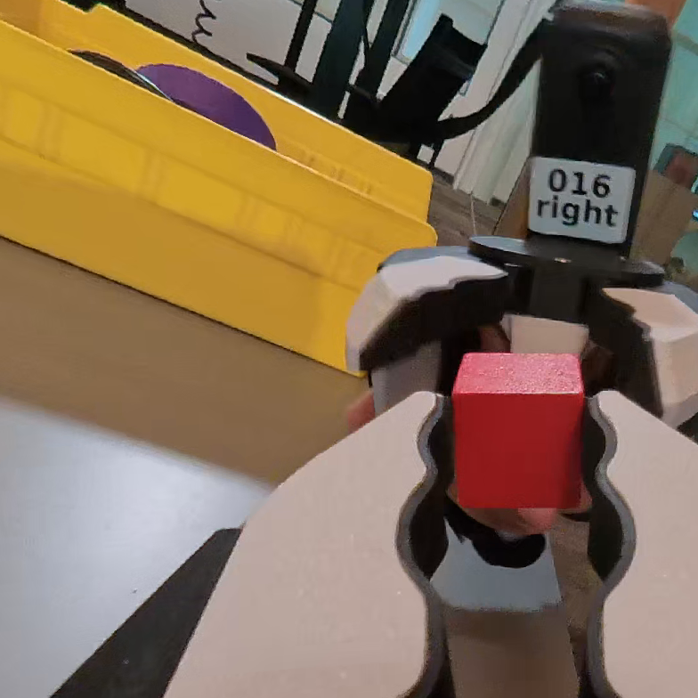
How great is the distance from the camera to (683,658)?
6.5 cm

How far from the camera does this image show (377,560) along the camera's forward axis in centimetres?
8.8

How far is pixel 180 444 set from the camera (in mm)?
317

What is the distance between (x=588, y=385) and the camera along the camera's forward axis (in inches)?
9.21

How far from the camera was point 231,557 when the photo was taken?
93 mm
